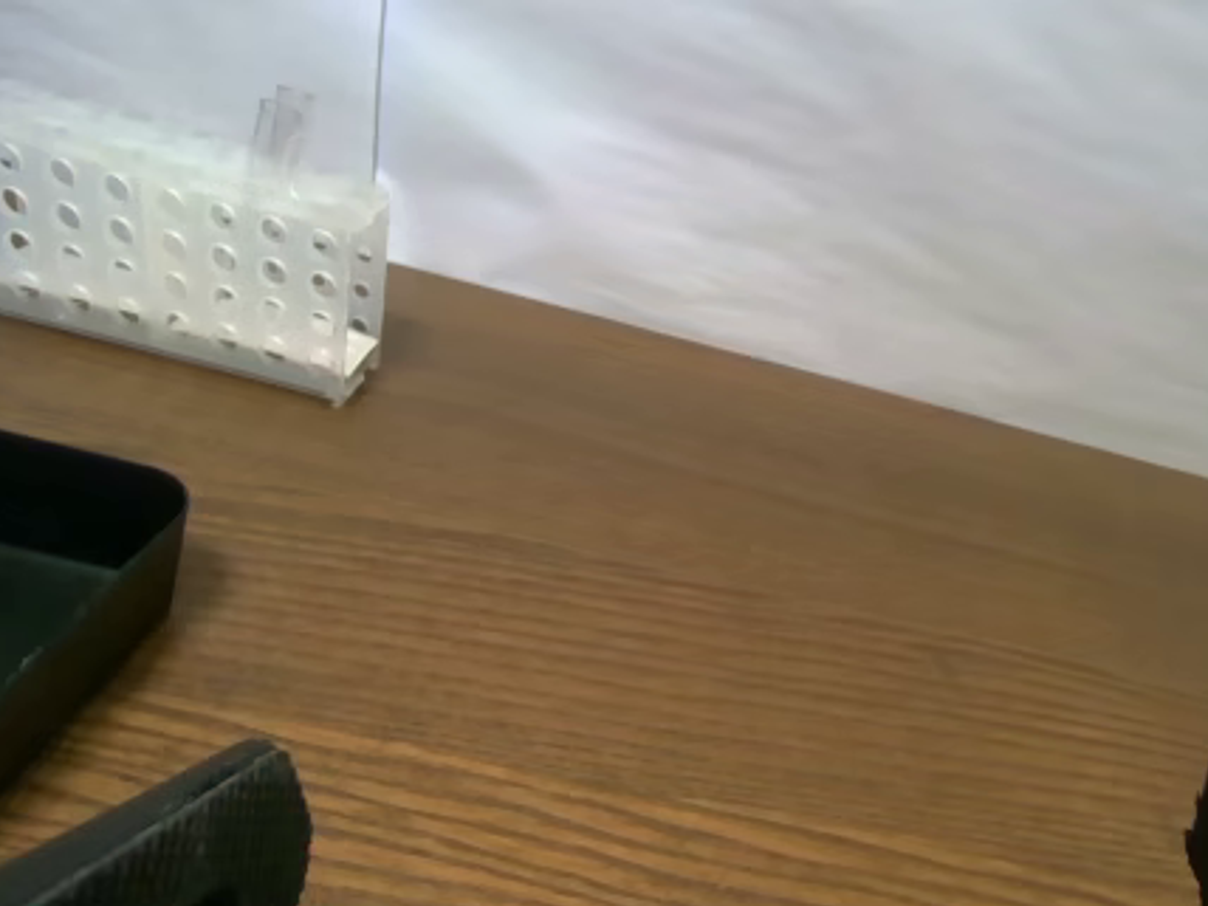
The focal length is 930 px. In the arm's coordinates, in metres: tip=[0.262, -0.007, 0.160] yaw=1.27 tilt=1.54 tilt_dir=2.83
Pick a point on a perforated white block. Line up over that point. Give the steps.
Perforated white block: pixel (134, 238)
Going straight down, the gripper lands: below the image
Offset right in the image ≈ -0.267 m
Offset up in the image ≈ 0.347 m
Image right, in the arm's axes = (cos(yaw), sin(yaw)) = (cos(1.27), sin(1.27)) = (0.296, 0.955)
Image up, in the arm's axes = (-sin(yaw), cos(yaw)) = (-0.955, 0.296)
Move = offset right × image right + offset up × image up = -0.267 × (0.296, 0.955) + 0.347 × (-0.955, 0.296) = (-0.410, -0.152) m
New position = tip + move = (0.262, -0.007) + (-0.410, -0.152) = (-0.148, -0.159) m
Length of the move = √((-0.410)² + (-0.152)²) = 0.437 m
Lined up already (within 0.02 m)? 0.437 ≥ 0.02, so no
